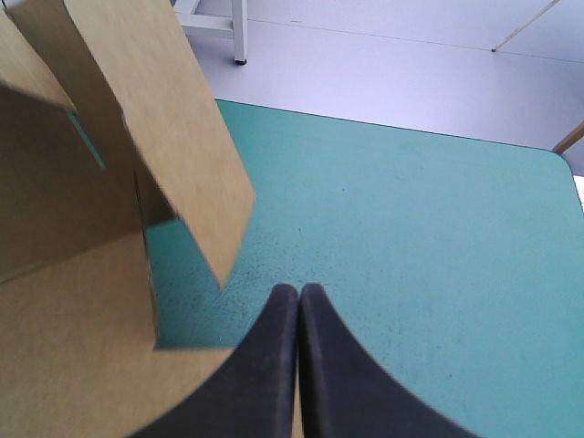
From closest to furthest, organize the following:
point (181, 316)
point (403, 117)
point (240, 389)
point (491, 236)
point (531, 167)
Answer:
1. point (240, 389)
2. point (181, 316)
3. point (491, 236)
4. point (531, 167)
5. point (403, 117)

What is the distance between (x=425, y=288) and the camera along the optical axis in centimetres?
49.9

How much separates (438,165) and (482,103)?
1605 mm

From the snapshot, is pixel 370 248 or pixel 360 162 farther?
pixel 360 162

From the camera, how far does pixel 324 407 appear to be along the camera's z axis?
0.221 ft

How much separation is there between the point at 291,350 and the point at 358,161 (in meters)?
0.545

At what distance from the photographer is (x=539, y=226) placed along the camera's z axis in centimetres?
57.0

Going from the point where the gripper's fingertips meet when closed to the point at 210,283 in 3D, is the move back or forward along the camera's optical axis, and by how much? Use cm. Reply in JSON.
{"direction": "forward", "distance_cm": 36.6}

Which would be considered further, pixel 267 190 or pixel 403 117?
pixel 403 117

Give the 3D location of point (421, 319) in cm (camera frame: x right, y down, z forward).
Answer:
(13.6, 12.8, 47.4)

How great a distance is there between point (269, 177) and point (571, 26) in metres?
2.681

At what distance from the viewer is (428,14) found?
2.522 m

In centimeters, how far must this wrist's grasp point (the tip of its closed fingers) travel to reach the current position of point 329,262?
39.5

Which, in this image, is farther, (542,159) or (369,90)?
(369,90)

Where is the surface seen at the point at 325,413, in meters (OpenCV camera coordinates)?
(0.005, 0.031, 0.065)

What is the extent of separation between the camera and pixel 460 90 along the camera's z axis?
209.0cm

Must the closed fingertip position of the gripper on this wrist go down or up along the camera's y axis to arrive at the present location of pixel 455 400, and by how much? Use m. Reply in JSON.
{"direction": "down", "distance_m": 0.157}

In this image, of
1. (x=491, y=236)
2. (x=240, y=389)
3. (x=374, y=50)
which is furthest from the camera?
(x=374, y=50)

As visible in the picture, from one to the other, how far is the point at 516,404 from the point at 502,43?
2.349 m

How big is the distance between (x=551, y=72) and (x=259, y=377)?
2603 millimetres

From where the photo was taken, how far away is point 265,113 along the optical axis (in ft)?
2.205

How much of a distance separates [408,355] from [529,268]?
194mm

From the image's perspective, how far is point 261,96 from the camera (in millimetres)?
1970

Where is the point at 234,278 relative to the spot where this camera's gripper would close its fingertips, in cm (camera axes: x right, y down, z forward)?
(-6.4, 5.6, 37.1)

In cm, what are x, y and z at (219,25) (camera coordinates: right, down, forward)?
(-32.4, -78.0, 204.7)

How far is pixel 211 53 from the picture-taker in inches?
84.73

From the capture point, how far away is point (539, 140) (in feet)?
6.262
